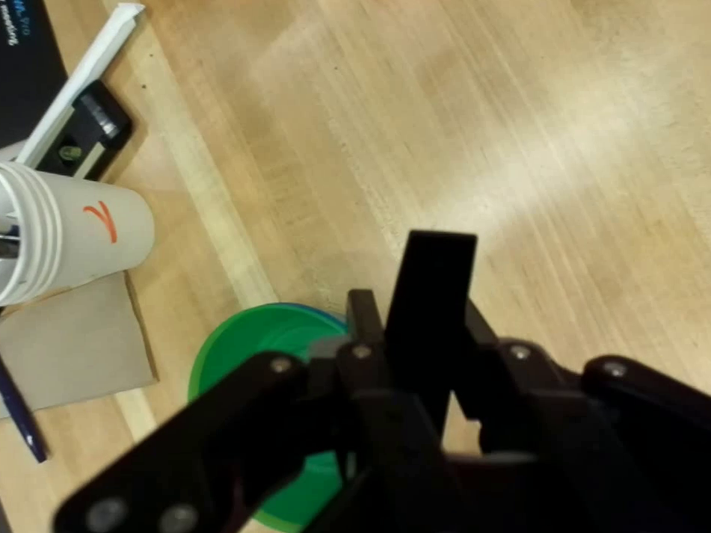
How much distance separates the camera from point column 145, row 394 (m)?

0.389

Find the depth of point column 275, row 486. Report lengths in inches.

4.6

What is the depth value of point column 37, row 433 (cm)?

43.4

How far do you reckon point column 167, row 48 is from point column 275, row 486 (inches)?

12.7

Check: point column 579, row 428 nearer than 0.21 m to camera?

yes

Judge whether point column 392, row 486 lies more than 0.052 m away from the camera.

yes

